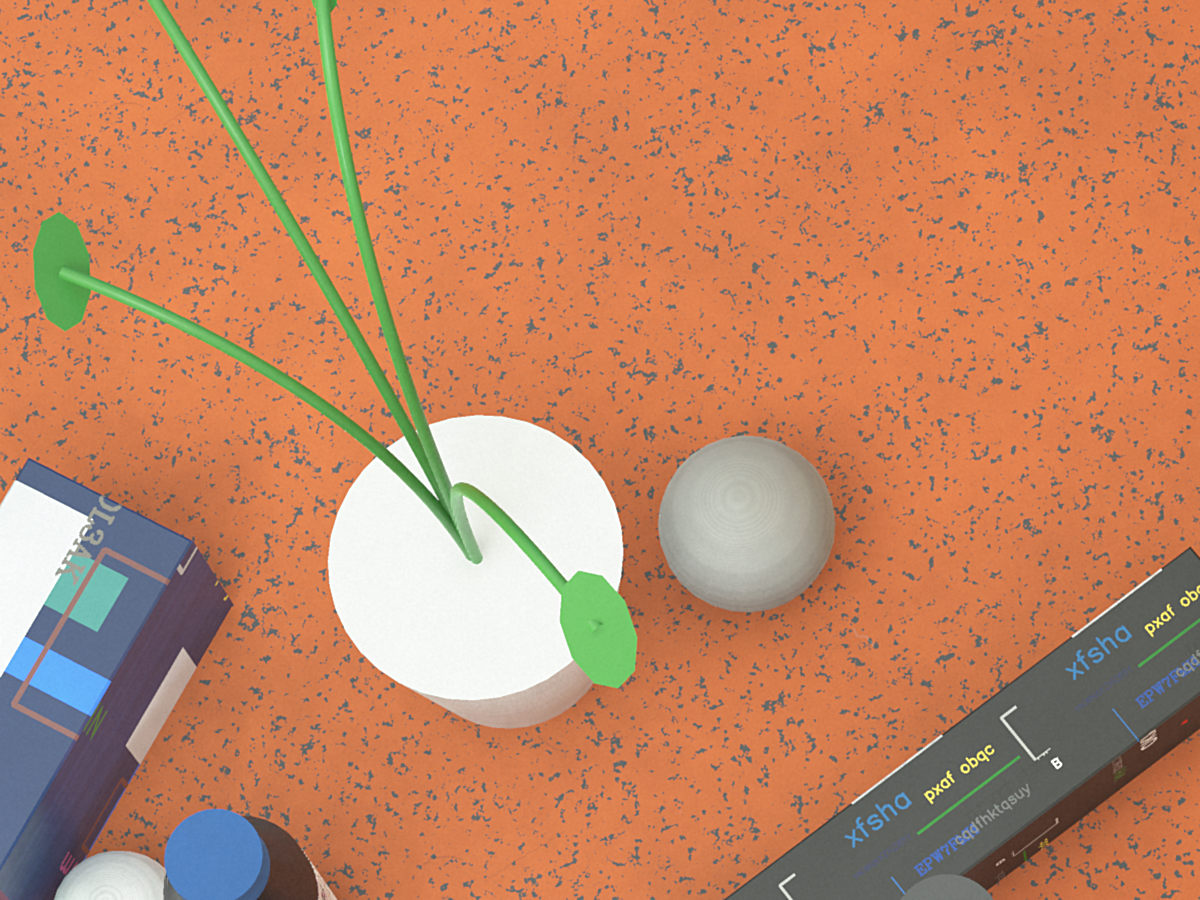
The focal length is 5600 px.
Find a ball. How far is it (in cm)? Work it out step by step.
Location: (746, 524)
Edge pixels: (668, 484), (825, 563)
Apparent size = √((825 - 668)² + (563 - 484)²) = 176 px
Physical size ≈ 5.6 cm
Depth = focal length · physical size / apparent size = 5600 · 5.6 / 176 = 178.2 cm
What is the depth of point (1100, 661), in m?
1.76
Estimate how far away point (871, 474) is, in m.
1.83
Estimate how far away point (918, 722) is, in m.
1.80
